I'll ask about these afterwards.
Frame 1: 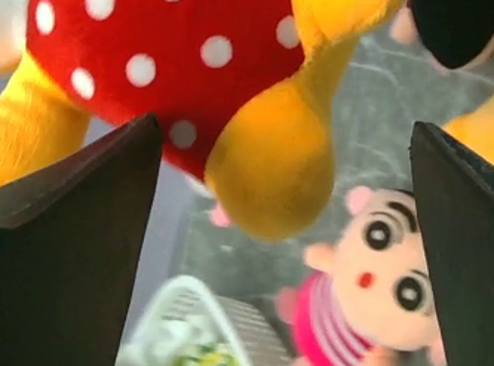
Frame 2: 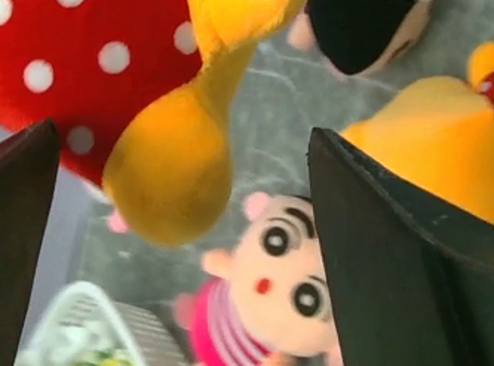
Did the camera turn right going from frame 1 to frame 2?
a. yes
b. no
a. yes

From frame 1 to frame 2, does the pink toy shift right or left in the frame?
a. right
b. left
b. left

